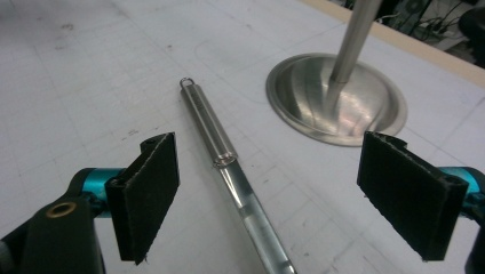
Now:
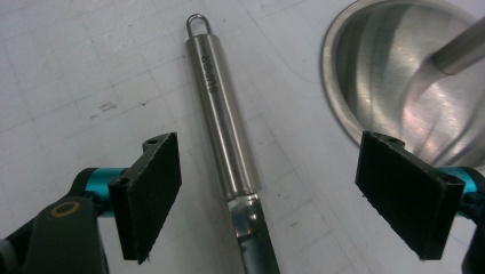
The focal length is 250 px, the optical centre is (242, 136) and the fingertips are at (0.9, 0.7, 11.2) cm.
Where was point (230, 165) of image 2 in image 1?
[214, 143]
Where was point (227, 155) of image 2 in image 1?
[211, 139]
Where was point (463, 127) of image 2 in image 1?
[374, 117]
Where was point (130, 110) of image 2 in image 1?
[148, 132]
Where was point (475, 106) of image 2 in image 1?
[372, 101]
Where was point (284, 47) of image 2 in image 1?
[242, 88]
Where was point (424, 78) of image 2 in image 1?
[336, 92]
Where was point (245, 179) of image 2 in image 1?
[225, 149]
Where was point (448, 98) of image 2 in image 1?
[356, 101]
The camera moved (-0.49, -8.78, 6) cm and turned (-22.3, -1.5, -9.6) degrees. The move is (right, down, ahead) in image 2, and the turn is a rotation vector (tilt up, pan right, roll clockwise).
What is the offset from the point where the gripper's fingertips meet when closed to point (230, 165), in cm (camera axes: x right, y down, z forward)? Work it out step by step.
Match in image 1: (214, 143)
Lens distortion: small
Corrected for the turn = (214, 143) rotated by (22.3, 1.5, 9.6) degrees = (227, 37)
Shift in y = 37 - 165 = -128 px
Pixels from centre = 37 - 136 = -99 px
Depth = (focal length * move down - pixels from centre * move ahead) / shift = (250 * (-8.78) - (-99) * 6) / (-128) = (-2195 - (-594)) / (-128) = -1601 / (-128) = 12.5 cm
Right of the camera = (x - centre x) * depth / focal length = (230 - 242) * 12.5 / 250 = -0.6 cm
Down from the camera = (y - centre y) * depth / focal length = (165 - 136) * 12.5 / 250 = 1.4 cm
From the fingertips = (right, down, depth) - fingertips = (-0.6, 1.4, 12.5) - (0.9, 0.7, 11.2) = (-1.5, 0.7, 1.3) cm
If I closed now, would that point be between the fingertips? maybe
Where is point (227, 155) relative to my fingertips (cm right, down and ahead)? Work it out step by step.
Match in image 1: (211, 139)
Lens distortion: small
Corrected for the turn = (211, 139) rotated by (22.3, 1.5, 9.6) degrees = (224, 32)
Shift in y = 32 - 155 = -123 px
Pixels from centre = 32 - 136 = -104 px
Depth = (focal length * move down - pixels from centre * move ahead) / shift = (250 * (-8.78) - (-104) * 6) / (-123) = (-2195 - (-624)) / (-123) = -1571 / (-123) = 12.8 cm
Right of the camera = (x - centre x) * depth / focal length = (227 - 242) * 12.8 / 250 = -0.8 cm
Down from the camera = (y - centre y) * depth / focal length = (155 - 136) * 12.8 / 250 = 1.0 cm
From the fingertips = (right, down, depth) - fingertips = (-0.8, 1.0, 12.8) - (0.9, 0.7, 11.2) = (-1.7, 0.3, 1.6) cm
If I closed now, would that point be between the fingertips? maybe
